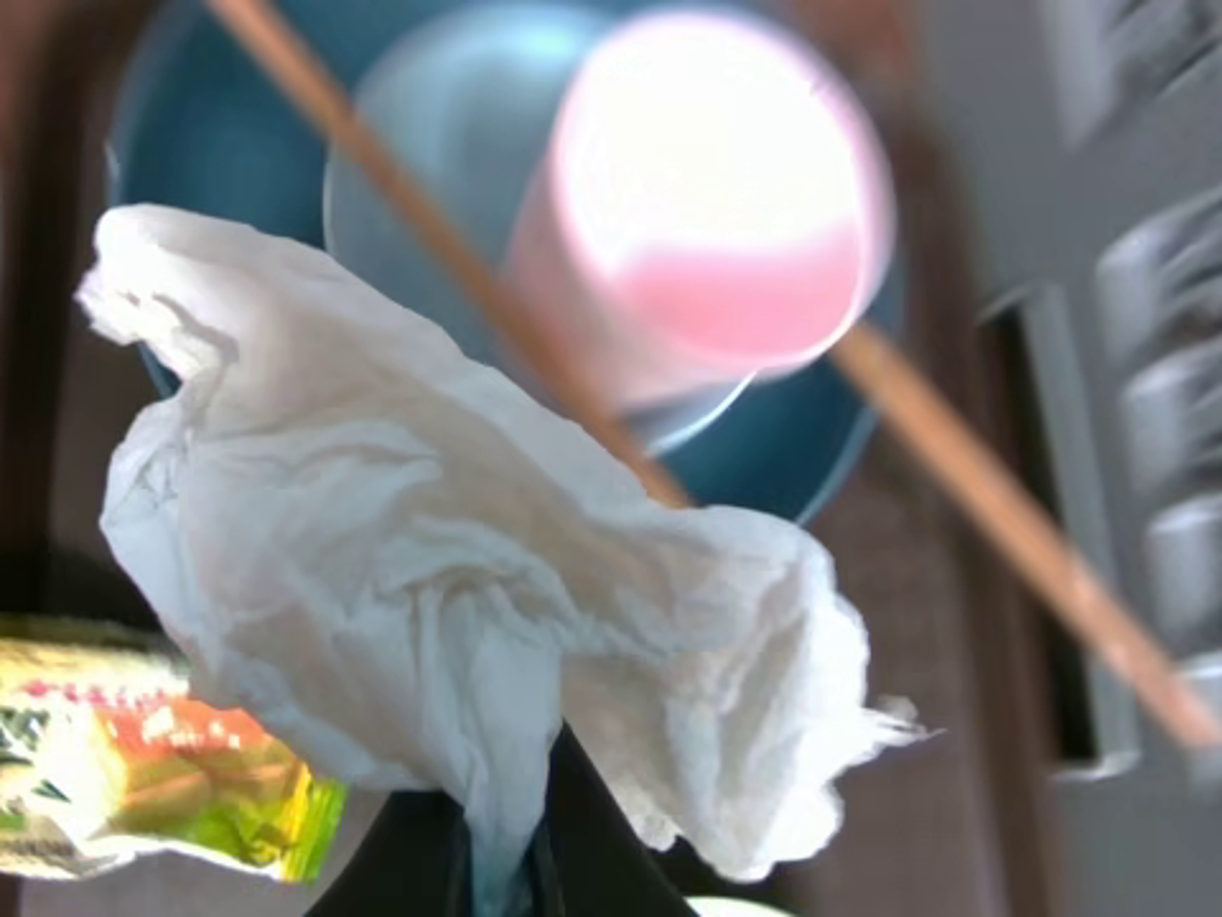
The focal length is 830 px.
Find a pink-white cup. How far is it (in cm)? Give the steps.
Location: (706, 227)
Opposite edges: (574, 86), (831, 344)
Size in the image = sqrt((831 - 574)^2 + (344 - 86)^2) = 364 px
Physical size ≈ 7.4 cm
Distance from the camera = focal length * physical size / size in the image = 830 * 7.4 / 364 = 16.9 cm
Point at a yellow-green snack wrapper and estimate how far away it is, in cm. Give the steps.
Location: (6, 729)
Opposite edges: (2, 871), (43, 627)
Size in the image = sqrt((43 - 2)^2 + (871 - 627)^2) = 247 px
Physical size ≈ 5.4 cm
Distance from the camera = focal length * physical size / size in the image = 830 * 5.4 / 247 = 18.1 cm
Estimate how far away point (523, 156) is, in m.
0.215
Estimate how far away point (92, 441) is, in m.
0.216
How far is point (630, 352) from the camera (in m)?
0.171
